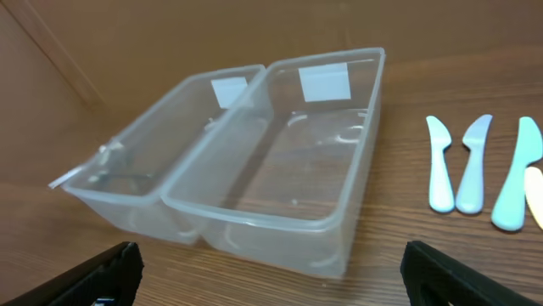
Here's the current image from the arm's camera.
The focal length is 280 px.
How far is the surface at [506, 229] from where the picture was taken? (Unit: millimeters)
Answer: ~245 mm.
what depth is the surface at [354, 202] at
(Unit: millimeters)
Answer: ~246 mm.
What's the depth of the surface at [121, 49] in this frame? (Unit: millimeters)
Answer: ~768 mm.
